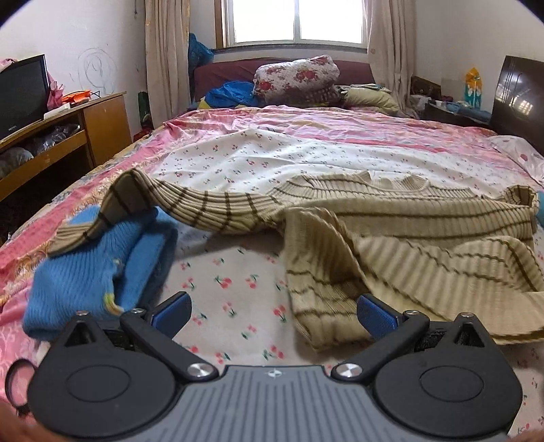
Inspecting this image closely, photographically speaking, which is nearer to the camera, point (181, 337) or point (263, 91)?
point (181, 337)

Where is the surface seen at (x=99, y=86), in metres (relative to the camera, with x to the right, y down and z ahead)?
(-1.387, -1.183, 1.387)

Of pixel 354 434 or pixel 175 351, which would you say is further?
pixel 175 351

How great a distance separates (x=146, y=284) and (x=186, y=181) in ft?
0.970

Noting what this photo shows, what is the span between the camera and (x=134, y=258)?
0.783 ft

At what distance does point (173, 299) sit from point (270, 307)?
0.122 metres

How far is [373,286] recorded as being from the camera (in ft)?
0.771

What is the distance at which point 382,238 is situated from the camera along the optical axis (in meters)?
0.266

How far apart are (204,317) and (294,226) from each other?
12.6cm

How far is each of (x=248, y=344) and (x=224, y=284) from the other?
7.1cm

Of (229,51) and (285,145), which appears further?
(229,51)

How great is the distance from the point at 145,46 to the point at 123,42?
32.4 centimetres

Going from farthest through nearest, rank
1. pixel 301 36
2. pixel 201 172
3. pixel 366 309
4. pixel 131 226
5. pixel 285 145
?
pixel 301 36, pixel 285 145, pixel 201 172, pixel 131 226, pixel 366 309

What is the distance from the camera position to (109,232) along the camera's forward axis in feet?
0.771

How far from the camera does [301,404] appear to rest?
4.9 cm

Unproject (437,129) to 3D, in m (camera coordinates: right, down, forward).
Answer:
(0.735, -0.479, 0.900)

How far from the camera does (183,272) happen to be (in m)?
0.268

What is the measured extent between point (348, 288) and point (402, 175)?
36.5 centimetres

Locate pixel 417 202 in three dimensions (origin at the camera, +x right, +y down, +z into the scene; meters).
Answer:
(0.179, -0.041, 0.280)

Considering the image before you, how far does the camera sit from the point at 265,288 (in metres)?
0.247

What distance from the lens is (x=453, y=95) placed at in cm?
159.5

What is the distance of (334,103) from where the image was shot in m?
1.646

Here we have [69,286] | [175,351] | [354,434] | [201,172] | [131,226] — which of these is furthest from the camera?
[201,172]
